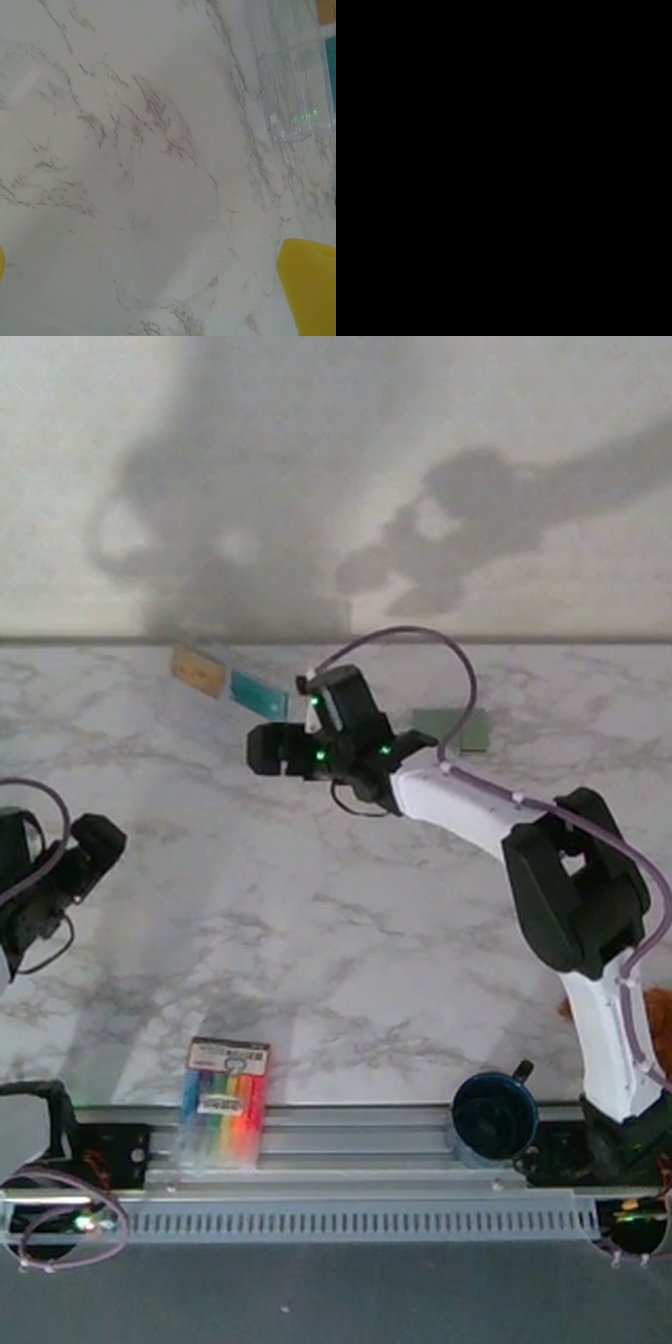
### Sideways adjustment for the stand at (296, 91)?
right 7.8 in

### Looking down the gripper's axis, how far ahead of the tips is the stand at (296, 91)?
around 11.4 in

